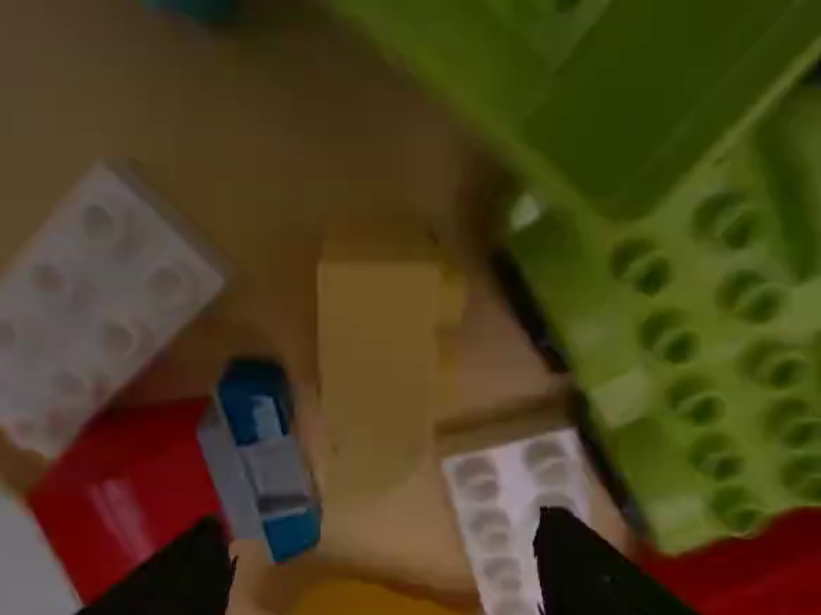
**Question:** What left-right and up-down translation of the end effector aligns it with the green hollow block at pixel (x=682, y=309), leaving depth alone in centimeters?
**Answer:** Right 5.4 cm and up 3.5 cm.

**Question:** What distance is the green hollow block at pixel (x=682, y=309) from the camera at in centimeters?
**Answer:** 9.8 cm.

